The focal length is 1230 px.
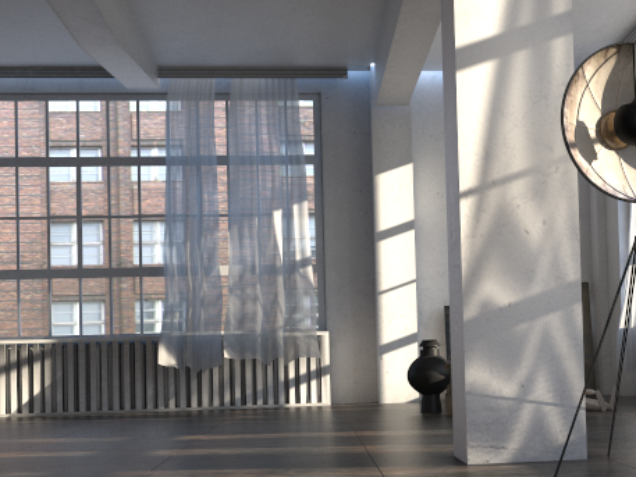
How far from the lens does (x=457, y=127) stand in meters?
5.99

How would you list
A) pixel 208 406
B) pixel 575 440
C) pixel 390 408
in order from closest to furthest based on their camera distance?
pixel 575 440 → pixel 390 408 → pixel 208 406

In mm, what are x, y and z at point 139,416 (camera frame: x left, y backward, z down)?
(1829, -13087, 1855)

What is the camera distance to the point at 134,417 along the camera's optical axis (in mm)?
12779

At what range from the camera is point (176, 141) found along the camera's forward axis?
14.7 metres

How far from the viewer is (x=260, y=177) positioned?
14726 millimetres

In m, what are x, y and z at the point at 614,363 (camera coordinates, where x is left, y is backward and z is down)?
(-3.48, -14.21, 1.47)

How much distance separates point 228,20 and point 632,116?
7.87m

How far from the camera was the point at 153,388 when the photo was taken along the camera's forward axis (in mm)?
14366

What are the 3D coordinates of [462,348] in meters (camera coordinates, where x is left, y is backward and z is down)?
(-0.70, -5.92, 0.53)

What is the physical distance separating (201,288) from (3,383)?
7.89 ft

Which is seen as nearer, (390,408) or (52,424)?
(52,424)

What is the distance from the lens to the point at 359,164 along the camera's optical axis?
1497 centimetres

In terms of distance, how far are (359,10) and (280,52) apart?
6.12 feet

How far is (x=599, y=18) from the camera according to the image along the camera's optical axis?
12.6 metres

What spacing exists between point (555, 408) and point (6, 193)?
1026cm

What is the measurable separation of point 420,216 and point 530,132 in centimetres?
894

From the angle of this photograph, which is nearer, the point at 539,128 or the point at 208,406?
the point at 539,128

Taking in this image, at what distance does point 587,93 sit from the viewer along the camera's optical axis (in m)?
5.53

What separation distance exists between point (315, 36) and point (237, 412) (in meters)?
4.08

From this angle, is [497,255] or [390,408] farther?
[390,408]

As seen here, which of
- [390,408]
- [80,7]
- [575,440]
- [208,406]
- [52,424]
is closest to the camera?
[575,440]

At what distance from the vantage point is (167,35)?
13.3 meters
